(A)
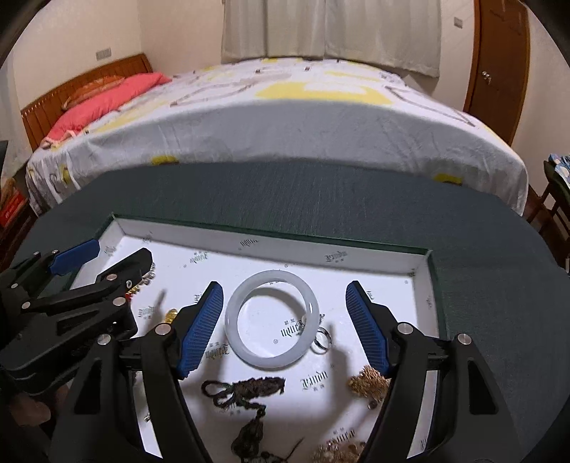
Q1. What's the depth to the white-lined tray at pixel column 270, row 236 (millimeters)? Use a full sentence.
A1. By my estimate, the white-lined tray at pixel column 270, row 236 is 173 mm from the camera.

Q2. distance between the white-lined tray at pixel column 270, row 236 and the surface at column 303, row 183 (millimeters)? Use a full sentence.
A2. The distance of the white-lined tray at pixel column 270, row 236 from the surface at column 303, row 183 is about 151 mm.

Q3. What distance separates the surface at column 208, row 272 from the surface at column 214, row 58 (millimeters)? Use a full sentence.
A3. The direct distance between the surface at column 208, row 272 and the surface at column 214, row 58 works out to 1915 mm.

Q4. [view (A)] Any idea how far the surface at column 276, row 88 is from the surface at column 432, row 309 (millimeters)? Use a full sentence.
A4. Taking depth into account, the surface at column 276, row 88 and the surface at column 432, row 309 are 463 mm apart.

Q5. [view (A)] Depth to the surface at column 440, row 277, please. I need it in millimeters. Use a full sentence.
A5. The distance between the camera and the surface at column 440, row 277 comes out to 131 mm.

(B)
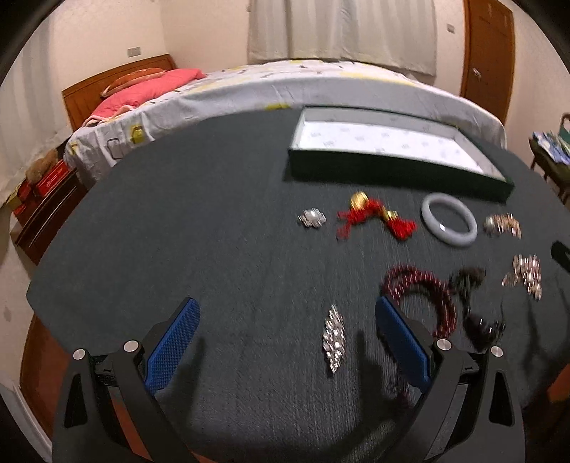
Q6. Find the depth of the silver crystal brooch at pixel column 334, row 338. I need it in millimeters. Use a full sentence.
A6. Seen from the camera, the silver crystal brooch at pixel column 334, row 338 lies at a depth of 124 mm.

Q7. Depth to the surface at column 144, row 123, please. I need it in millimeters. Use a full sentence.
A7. The picture puts the surface at column 144, row 123 at a depth of 606 mm.

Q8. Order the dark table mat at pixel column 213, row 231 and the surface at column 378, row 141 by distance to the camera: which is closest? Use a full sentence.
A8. Of the dark table mat at pixel column 213, row 231 and the surface at column 378, row 141, the camera is closer to the dark table mat at pixel column 213, row 231.

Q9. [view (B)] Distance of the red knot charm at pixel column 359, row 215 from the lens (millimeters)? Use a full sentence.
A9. The depth of the red knot charm at pixel column 359, row 215 is 187 mm.

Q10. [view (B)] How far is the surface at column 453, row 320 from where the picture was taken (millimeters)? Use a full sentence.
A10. Looking through the camera, the surface at column 453, row 320 is about 109 mm away.

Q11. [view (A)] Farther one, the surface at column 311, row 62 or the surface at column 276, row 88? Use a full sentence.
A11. Of the surface at column 311, row 62 and the surface at column 276, row 88, the one farther from the camera is the surface at column 311, row 62.

